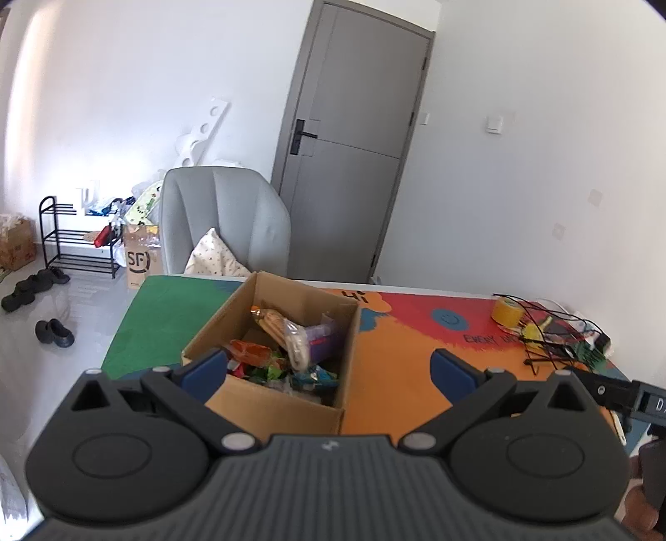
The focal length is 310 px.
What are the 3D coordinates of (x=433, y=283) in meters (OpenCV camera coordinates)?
(0.575, 0.031, 1.662)

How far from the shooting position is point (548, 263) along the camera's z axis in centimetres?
94.3

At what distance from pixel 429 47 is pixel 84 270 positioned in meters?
2.931

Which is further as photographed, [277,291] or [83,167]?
[83,167]

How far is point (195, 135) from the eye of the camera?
157.9 centimetres

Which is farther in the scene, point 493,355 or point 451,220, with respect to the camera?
point 451,220

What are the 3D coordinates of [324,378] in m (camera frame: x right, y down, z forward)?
(-0.005, 0.113, 0.333)

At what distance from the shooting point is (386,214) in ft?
7.294

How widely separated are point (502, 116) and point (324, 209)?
4.286 feet

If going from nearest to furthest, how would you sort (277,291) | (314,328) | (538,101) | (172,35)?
(314,328) → (277,291) → (538,101) → (172,35)

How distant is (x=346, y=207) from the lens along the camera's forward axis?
6.996 ft

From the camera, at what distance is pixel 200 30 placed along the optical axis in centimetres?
132.4

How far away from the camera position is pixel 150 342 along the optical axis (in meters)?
0.389

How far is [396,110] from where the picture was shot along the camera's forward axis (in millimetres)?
1878

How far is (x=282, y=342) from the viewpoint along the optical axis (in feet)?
1.285

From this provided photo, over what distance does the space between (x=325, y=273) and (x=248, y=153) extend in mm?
1042

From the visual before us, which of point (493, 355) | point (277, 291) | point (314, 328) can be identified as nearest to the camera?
point (314, 328)

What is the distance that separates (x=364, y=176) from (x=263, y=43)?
3.760ft

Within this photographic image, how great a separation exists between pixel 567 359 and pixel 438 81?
1840 mm

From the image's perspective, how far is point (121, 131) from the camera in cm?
147.8

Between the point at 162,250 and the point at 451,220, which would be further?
the point at 451,220

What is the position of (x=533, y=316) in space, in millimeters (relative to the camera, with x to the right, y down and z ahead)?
(620, 117, 792)

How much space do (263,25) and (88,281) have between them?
2004 millimetres
